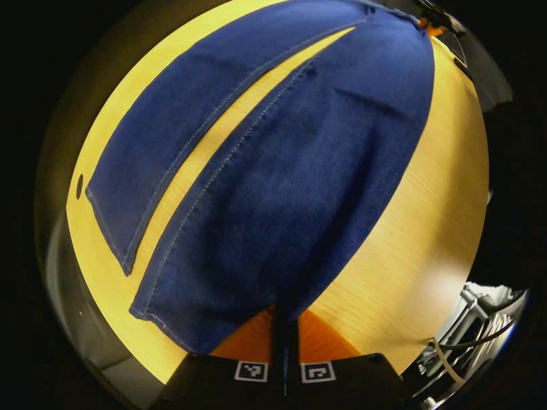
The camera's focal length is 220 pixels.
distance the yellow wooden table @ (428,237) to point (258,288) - 0.150 metres
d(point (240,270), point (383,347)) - 0.161 metres
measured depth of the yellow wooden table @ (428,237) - 0.141 metres
